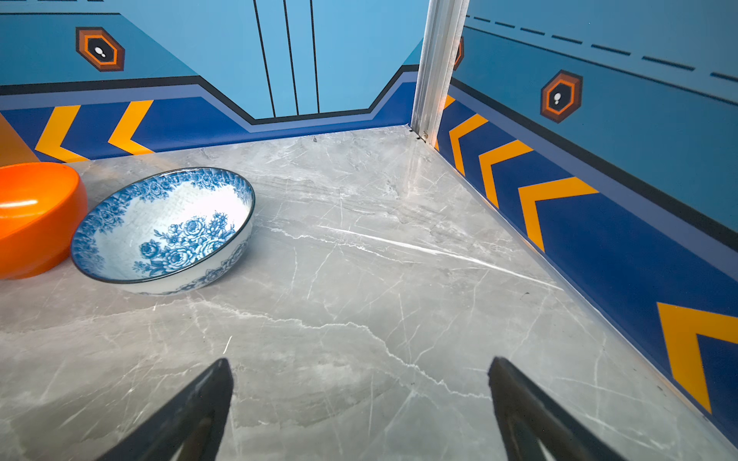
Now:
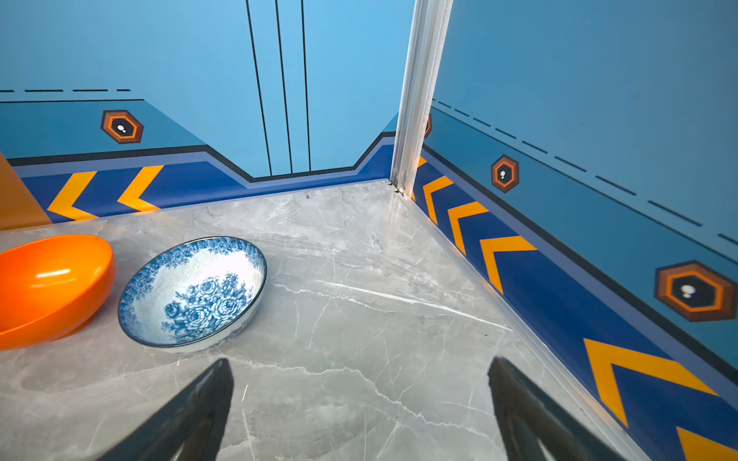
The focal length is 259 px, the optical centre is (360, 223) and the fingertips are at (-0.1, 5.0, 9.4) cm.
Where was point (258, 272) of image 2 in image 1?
[247, 207]
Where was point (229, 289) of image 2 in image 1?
[217, 231]
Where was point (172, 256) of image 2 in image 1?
[146, 187]
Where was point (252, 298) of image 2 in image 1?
[234, 233]
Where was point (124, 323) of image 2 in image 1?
[76, 254]
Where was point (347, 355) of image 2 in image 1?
[353, 308]
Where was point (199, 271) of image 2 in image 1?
[182, 208]
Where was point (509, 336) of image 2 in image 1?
[557, 296]
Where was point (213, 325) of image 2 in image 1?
[190, 265]
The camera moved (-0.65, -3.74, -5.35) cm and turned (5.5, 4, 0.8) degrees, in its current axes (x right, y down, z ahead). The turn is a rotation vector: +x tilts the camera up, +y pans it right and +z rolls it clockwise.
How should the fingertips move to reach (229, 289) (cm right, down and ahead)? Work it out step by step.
In image 1: (217, 231)
Lens distortion: small
Without the rotation = (217, 231) rotated by (-5.5, -4, -0.8) degrees = (191, 259)
Disparity in x = 191 − 229 = -38 px
Pixels from centre = 191 − 360 = -169 px
Depth = (focal length × move right − pixels from centre × move ahead) / disparity = (259 × (-0.65) − (-169) × (-5.35)) / (-38) = (-168.35 − 904.15) / (-38) = -1072.5 / (-38) = 28.2 cm
Right of the camera ≈ -14.2 cm
Down from the camera ≈ 6.8 cm
Offset = (right, down, depth) − fingertips = (-14.2, 6.8, 28.2) − (-0.1, 5.0, 9.4) = (-14.1, 1.8, 18.8) cm
Between the fingers? no
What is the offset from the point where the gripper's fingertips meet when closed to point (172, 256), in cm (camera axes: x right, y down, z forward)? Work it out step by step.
In image 1: (146, 187)
Lens distortion: small
Without the rotation = (146, 187) rotated by (-5.5, -4, -0.8) degrees = (115, 214)
Disparity in x = 115 − 172 = -57 px
Pixels from centre = 115 − 360 = -245 px
Depth = (focal length × move right − pixels from centre × move ahead) / disparity = (259 × (-0.65) − (-245) × (-5.35)) / (-57) = (-168.35 − 1310.75) / (-57) = -1479.1 / (-57) = 25.9 cm
Right of the camera ≈ -18.8 cm
Down from the camera ≈ 3.1 cm
Offset = (right, down, depth) − fingertips = (-18.8, 3.1, 25.9) − (-0.1, 5.0, 9.4) = (-18.7, -1.9, 16.5) cm
Between the fingers? no
